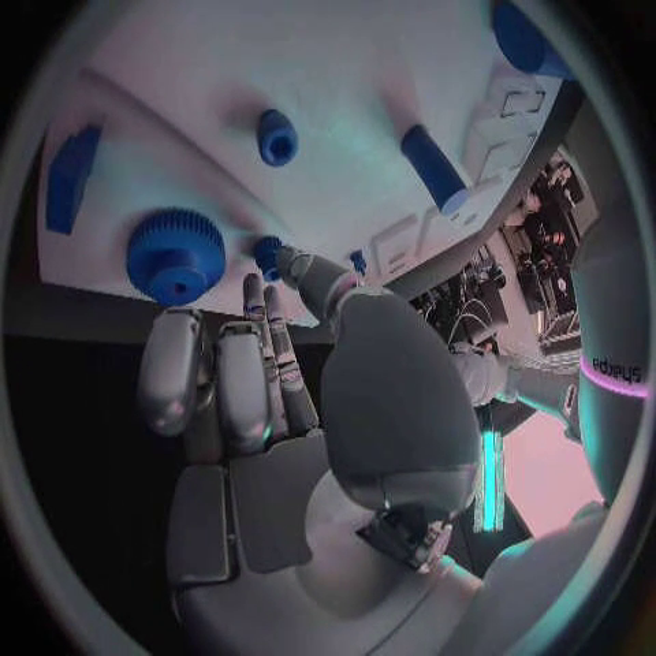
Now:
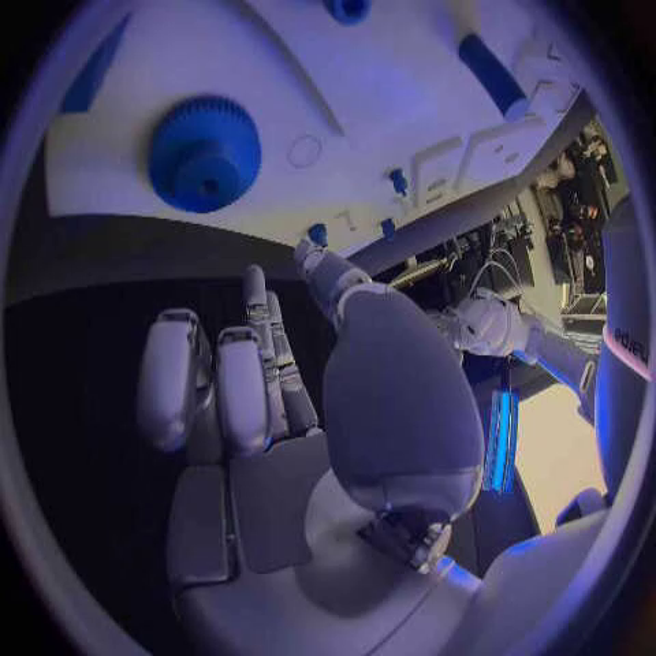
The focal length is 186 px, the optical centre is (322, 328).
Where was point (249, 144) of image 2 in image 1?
[213, 252]
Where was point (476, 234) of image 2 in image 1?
[447, 285]
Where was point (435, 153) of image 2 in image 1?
[391, 233]
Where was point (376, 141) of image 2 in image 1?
[332, 233]
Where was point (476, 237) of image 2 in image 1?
[447, 287]
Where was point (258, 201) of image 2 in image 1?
[228, 288]
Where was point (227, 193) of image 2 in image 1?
[196, 292]
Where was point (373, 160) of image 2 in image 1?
[332, 247]
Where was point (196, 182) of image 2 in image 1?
[168, 285]
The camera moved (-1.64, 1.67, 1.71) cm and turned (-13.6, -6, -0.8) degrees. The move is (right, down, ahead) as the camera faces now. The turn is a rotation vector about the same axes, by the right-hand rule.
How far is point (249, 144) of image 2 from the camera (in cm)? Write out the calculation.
Match in image 1: (213, 252)
Lens distortion: too large to triangulate
Depth by eye ≈ 7.2 cm
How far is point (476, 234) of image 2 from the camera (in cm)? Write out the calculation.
Match in image 1: (447, 285)
Lens distortion: too large to triangulate
Depth by eye ≈ 65.2 cm
